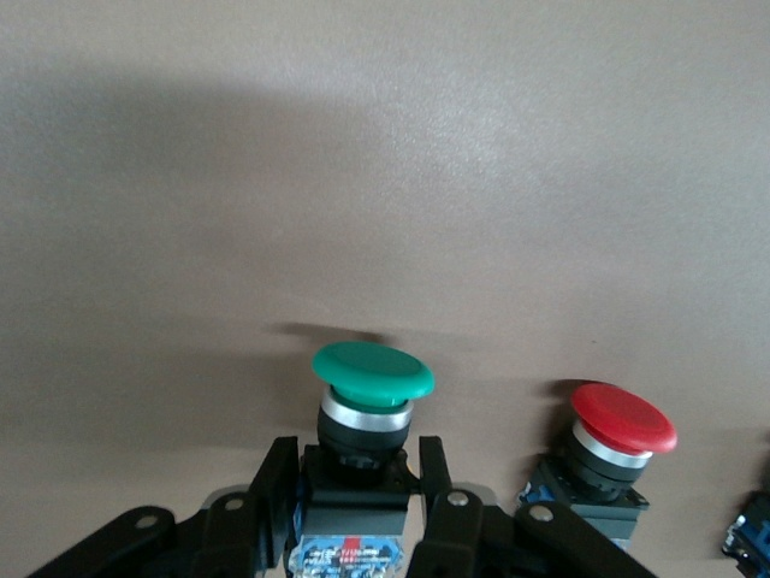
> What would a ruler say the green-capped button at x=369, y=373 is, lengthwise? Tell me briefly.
I'd put the green-capped button at x=369, y=373 at 36 mm.
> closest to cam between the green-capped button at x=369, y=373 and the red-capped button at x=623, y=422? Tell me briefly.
The green-capped button is in front.
